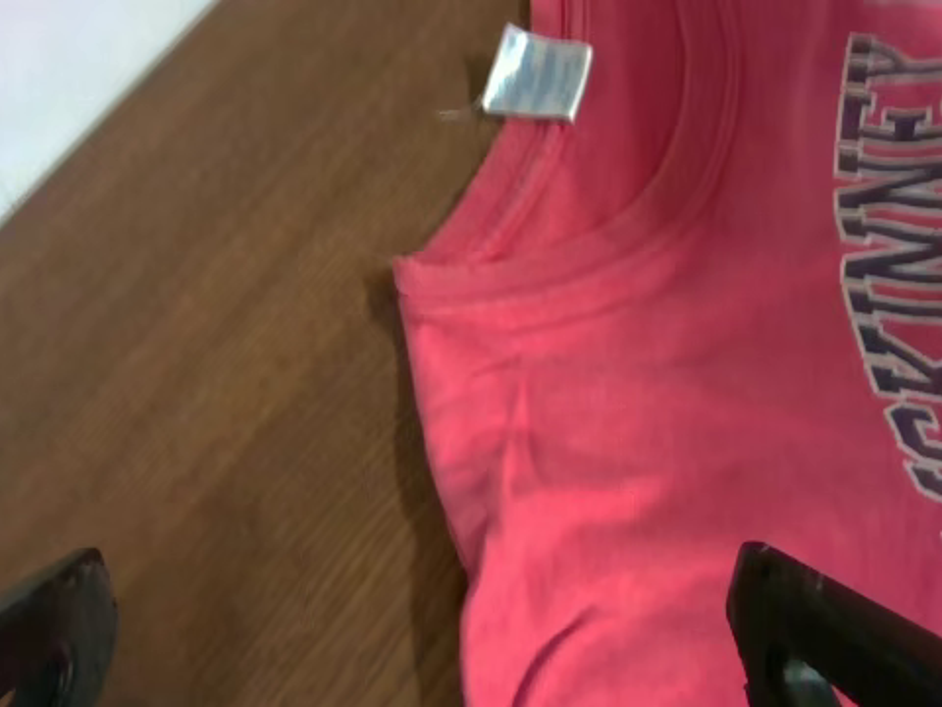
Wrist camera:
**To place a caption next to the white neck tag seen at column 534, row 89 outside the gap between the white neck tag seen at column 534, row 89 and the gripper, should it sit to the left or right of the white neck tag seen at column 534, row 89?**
right

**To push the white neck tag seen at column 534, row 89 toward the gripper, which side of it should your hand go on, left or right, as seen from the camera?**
right

